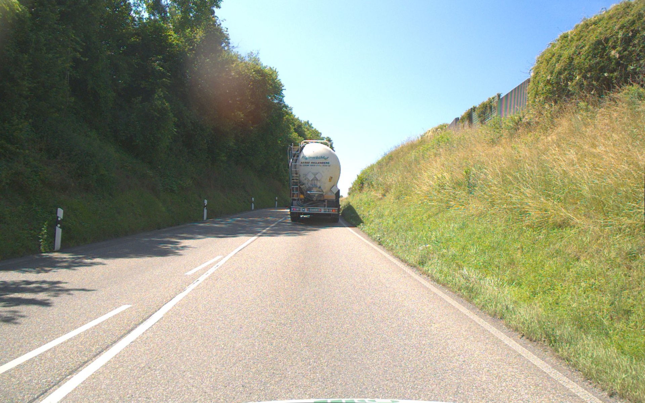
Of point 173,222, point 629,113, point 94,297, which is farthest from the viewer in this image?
point 173,222

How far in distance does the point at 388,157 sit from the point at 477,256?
25.4 meters

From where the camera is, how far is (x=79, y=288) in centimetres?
856

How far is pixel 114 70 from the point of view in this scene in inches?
1154

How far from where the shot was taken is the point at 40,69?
18.2 meters

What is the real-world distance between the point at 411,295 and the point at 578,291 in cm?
262

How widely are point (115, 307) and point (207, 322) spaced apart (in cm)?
148

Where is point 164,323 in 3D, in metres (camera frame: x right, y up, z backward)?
(-1.96, -1.43, -6.50)

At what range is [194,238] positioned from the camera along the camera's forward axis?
17.9 meters

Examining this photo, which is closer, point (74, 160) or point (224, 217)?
point (74, 160)

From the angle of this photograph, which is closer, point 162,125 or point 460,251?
point 460,251

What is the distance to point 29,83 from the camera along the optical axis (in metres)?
16.9

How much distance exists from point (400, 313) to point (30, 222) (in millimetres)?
11425

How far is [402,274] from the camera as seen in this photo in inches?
440

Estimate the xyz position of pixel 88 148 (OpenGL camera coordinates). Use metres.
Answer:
(-8.64, 1.71, -19.58)

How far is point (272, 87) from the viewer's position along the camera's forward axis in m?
51.7

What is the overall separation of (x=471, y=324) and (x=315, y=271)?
4.81 meters

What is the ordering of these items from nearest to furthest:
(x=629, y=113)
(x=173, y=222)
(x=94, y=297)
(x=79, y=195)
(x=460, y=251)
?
(x=94, y=297), (x=460, y=251), (x=629, y=113), (x=79, y=195), (x=173, y=222)

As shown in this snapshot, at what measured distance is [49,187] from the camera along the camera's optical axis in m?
17.1

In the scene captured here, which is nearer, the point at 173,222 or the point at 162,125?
the point at 173,222

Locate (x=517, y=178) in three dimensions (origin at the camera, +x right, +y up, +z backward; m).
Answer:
(4.95, 0.50, -14.16)

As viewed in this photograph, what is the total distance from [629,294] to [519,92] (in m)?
24.7

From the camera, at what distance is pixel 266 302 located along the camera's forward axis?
312 inches
